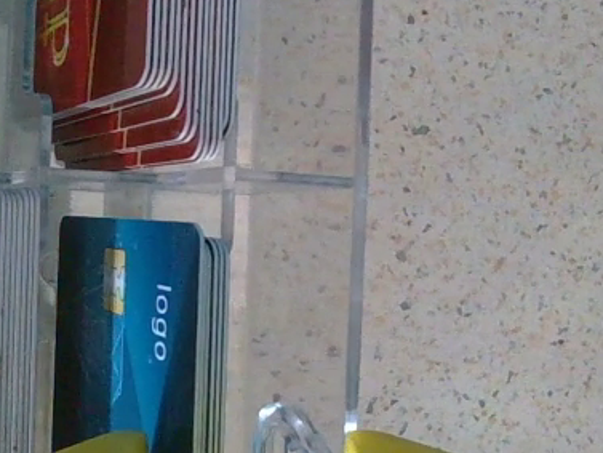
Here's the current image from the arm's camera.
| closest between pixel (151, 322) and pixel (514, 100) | pixel (151, 322) |
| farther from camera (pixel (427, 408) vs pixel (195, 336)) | pixel (427, 408) |
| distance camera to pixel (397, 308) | 22 cm |
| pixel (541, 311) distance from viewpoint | 25 cm |
